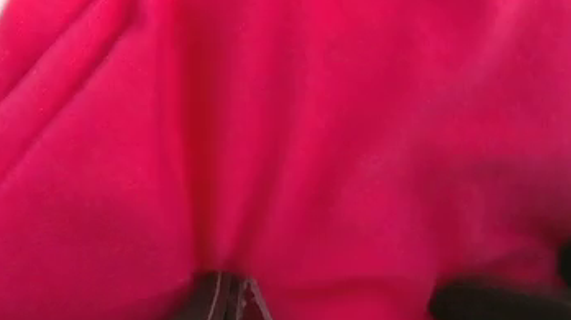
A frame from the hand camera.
the pink cloth seen at (348, 48) lateral side relative to the gripper: right
the pink cloth seen at (348, 48) approach depth from the jaw tips: 3.3 centimetres
